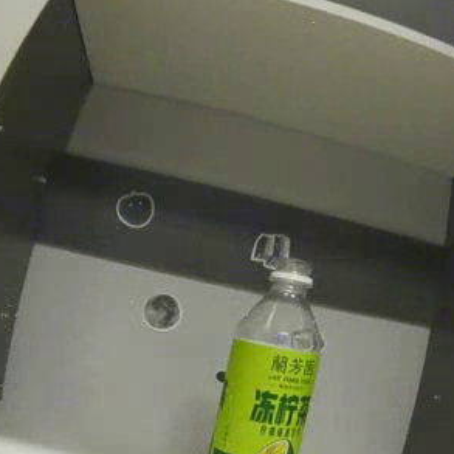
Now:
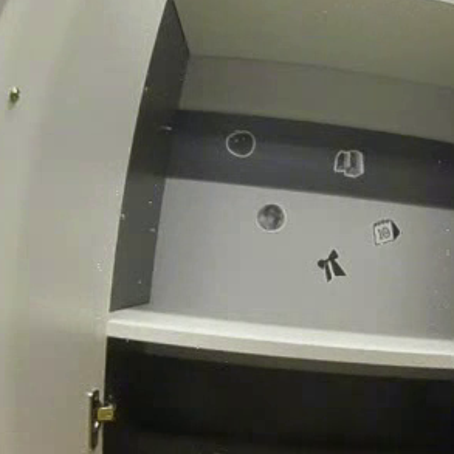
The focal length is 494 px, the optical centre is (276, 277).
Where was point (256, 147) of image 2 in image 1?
[155, 217]
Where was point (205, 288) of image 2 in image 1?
[67, 399]
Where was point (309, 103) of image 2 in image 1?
[232, 164]
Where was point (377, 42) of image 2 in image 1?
[336, 95]
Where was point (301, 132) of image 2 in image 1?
[216, 202]
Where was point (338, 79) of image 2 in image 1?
[275, 137]
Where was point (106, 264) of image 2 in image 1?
out of view
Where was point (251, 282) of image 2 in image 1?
[127, 392]
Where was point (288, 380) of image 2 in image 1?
out of view
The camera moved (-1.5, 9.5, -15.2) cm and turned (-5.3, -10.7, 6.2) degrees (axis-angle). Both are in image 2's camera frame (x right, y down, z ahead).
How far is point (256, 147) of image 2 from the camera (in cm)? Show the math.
Match in image 1: (155, 217)
Lens distortion: too large to triangulate
Depth: about 67.2 cm
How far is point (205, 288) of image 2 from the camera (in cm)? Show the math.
Match in image 1: (67, 399)
Lens distortion: too large to triangulate
Depth: about 68.3 cm
